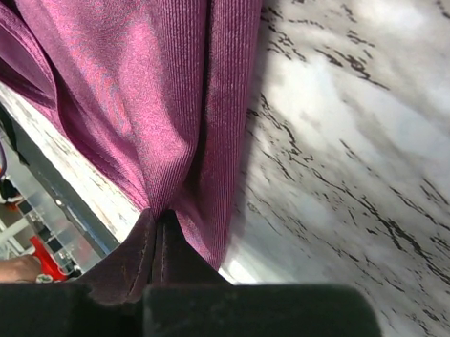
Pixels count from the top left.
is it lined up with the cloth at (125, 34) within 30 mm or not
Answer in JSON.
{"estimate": false}

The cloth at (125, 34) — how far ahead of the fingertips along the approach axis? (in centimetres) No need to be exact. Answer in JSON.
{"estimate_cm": 2}

